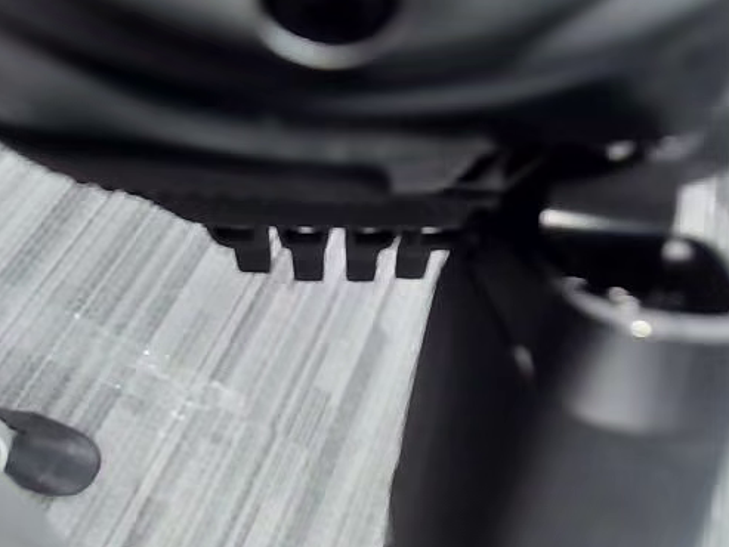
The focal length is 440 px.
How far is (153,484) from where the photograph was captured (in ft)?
1.599

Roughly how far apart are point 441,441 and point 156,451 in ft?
1.774

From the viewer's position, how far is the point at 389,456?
0.621 meters

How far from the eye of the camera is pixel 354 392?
24.13 inches

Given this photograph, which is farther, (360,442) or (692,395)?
(360,442)

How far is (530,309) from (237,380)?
0.547 m

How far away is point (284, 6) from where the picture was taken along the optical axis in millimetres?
38

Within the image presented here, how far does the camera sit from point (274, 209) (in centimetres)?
6.2

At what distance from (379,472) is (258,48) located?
0.646 m

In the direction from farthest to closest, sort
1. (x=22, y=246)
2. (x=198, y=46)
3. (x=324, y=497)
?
(x=324, y=497) > (x=22, y=246) > (x=198, y=46)

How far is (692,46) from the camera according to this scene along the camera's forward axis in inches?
1.61

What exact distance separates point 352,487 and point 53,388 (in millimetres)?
387

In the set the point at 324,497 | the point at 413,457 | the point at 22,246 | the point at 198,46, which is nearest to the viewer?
the point at 198,46

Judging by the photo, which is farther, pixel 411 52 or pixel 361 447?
pixel 361 447

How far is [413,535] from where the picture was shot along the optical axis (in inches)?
2.34

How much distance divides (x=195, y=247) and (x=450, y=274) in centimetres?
54.2

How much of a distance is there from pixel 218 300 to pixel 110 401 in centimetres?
16.6

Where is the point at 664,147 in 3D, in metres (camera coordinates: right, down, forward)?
(0.032, -0.013, 0.049)

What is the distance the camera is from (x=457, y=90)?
4.1 centimetres

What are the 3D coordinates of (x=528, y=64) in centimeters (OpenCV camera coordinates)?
(1.4, -1.8, 4.0)

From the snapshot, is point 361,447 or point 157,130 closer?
point 157,130

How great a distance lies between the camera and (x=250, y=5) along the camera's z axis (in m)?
0.037

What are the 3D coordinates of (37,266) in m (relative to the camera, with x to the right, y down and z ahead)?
(-0.365, -0.007, 0.477)
